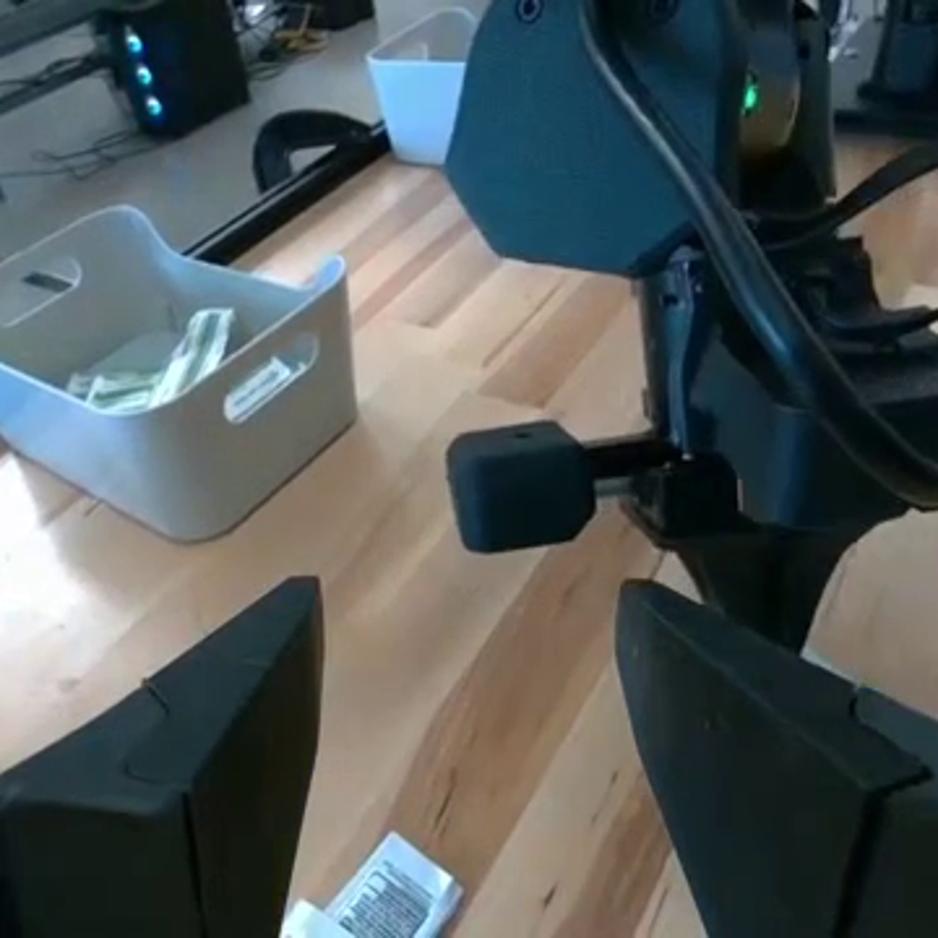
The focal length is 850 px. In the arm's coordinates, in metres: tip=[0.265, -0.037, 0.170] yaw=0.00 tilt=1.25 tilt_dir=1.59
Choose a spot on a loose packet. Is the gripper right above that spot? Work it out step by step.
Loose packet: at (379, 897)
Spot straight below the gripper: below the image
Error right in the image ≈ -0.031 m
Error up in the image ≈ 0.047 m
Image right, in the arm's axes = (cos(yaw), sin(yaw)) = (cos(0.00), sin(0.00)) = (1.000, 0.000)
Image up, in the arm's axes = (-sin(yaw), cos(yaw)) = (0.000, 1.000)
Move = error right × image right + error up × image up = -0.031 × (1.000, 0.000) + 0.047 × (0.000, 1.000) = (-0.031, 0.047) m
Goal = tip + move = (0.265, -0.037) + (-0.031, 0.047) = (0.234, 0.010) m
Length of the move = √((-0.031)² + 0.047²) = 0.056 m
Lined up (within 0.02 m)? 0.056 ≥ 0.02, so no
